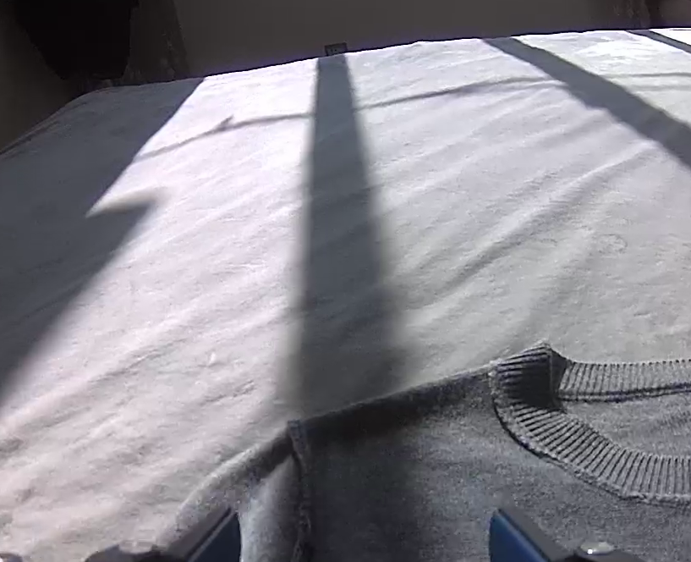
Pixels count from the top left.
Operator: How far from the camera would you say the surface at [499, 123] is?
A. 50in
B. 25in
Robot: B
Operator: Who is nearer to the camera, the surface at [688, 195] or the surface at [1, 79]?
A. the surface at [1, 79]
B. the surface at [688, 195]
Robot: B
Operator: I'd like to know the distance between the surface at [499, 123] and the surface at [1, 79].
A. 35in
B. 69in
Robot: B
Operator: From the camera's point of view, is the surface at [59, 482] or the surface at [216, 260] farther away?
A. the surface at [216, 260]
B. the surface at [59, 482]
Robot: A
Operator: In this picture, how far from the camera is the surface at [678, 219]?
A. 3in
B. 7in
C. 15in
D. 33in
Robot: C
